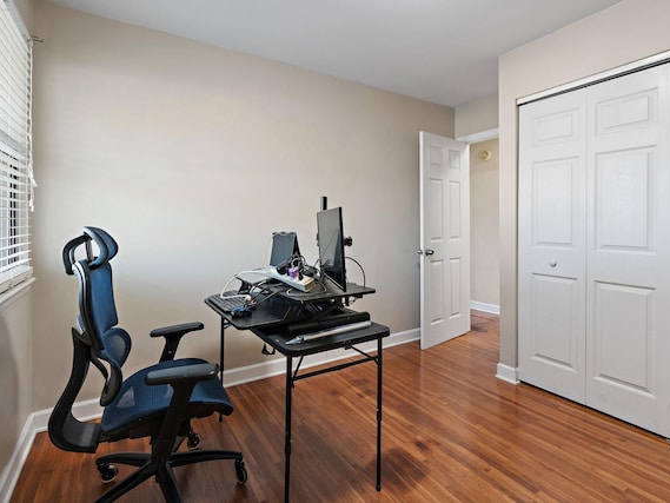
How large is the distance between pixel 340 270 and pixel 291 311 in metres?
0.35

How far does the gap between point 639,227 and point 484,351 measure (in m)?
1.81

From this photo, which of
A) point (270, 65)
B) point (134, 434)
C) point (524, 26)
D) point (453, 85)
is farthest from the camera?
point (453, 85)

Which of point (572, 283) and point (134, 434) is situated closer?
point (134, 434)

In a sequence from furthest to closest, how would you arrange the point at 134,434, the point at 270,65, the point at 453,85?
1. the point at 453,85
2. the point at 270,65
3. the point at 134,434

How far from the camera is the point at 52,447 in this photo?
206 cm

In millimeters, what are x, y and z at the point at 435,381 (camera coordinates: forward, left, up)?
(2888, -801, -1036)

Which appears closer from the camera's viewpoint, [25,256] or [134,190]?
[25,256]

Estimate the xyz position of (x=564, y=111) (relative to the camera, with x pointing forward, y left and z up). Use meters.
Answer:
(2.50, -1.59, 0.97)

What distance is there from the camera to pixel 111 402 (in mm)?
1372

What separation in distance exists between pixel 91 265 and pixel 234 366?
161cm

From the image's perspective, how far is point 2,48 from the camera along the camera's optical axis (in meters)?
1.66

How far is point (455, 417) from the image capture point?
7.66ft

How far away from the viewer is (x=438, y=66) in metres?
3.04

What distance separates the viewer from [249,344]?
2.90m

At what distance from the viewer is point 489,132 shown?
3.76 m

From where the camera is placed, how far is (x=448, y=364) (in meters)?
3.23

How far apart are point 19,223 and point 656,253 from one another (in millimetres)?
3626

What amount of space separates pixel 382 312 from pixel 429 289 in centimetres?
52

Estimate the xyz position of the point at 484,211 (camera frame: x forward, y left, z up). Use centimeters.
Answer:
(516, -214, 57)

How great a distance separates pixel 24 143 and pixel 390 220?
9.29 feet

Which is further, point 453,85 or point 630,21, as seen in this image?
point 453,85

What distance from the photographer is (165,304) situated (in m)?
2.56
